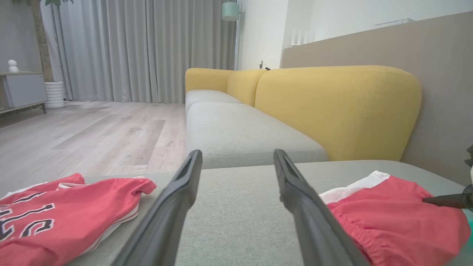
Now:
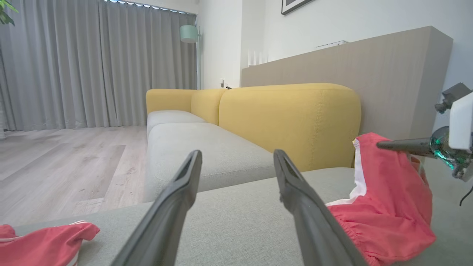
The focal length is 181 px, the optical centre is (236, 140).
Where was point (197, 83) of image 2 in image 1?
[235, 63]
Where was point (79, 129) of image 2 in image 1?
[125, 103]
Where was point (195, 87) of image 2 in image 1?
[232, 67]
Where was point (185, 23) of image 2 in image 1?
[227, 1]
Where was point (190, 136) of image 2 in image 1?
[228, 115]
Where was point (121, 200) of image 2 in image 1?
[161, 169]
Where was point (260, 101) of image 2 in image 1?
[303, 83]
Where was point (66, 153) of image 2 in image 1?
[115, 123]
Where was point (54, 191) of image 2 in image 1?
[106, 155]
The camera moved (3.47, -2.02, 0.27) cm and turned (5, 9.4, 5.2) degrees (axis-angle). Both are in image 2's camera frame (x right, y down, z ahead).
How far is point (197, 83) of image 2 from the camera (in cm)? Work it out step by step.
Same point in image 1: (235, 63)
Lens distortion: small
Without the rotation = (235, 63) rotated by (-5, -9.4, -5.2) degrees = (199, 82)
Shift in x = 199 - 197 = 2 px, too small to triangulate
Depth ~ 365.2 cm
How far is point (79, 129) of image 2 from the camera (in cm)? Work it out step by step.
Same point in image 1: (125, 103)
Lens distortion: too large to triangulate
Depth ~ 289.7 cm
